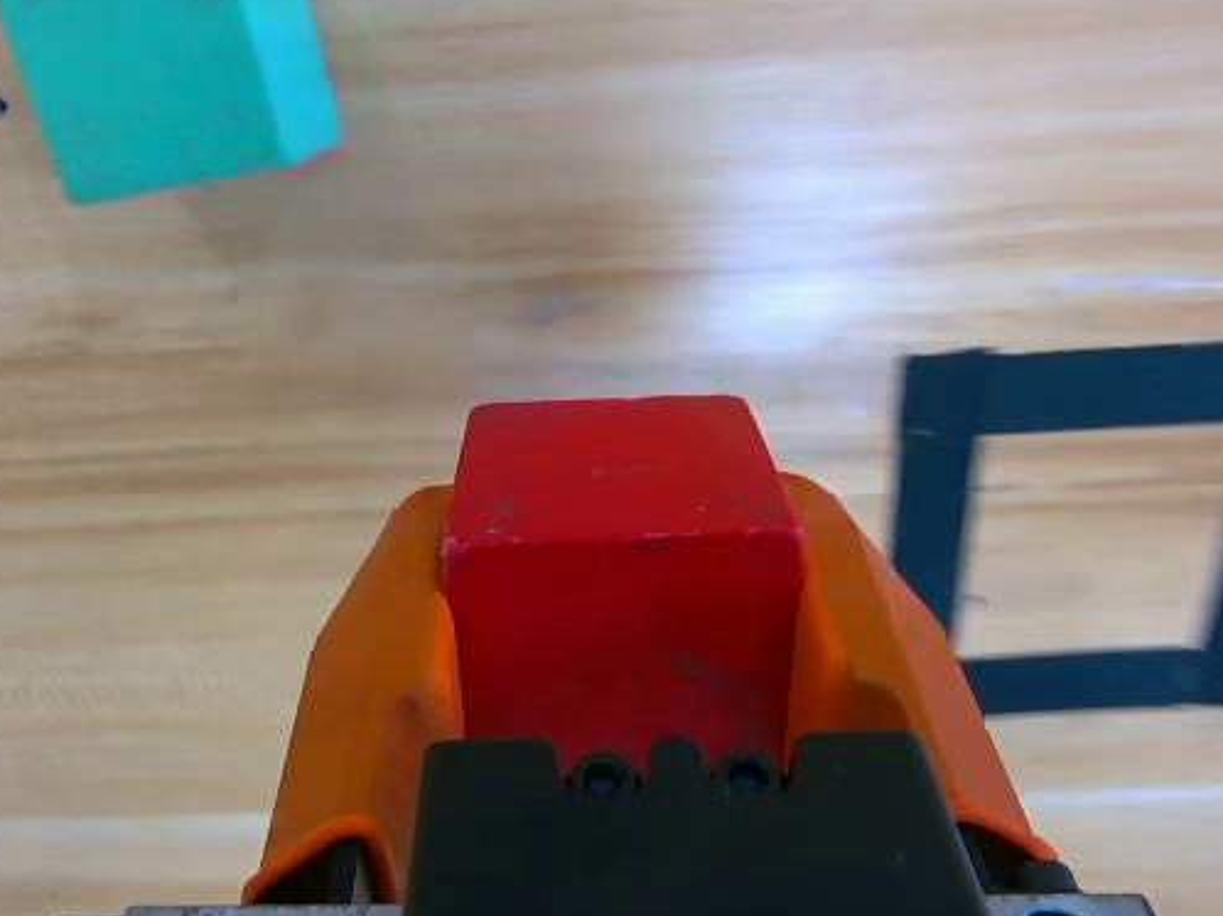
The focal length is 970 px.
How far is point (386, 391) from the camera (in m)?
0.221
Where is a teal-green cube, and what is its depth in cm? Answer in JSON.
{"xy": [163, 35], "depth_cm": 15.3}
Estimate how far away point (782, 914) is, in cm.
6.6
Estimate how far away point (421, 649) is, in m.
0.105
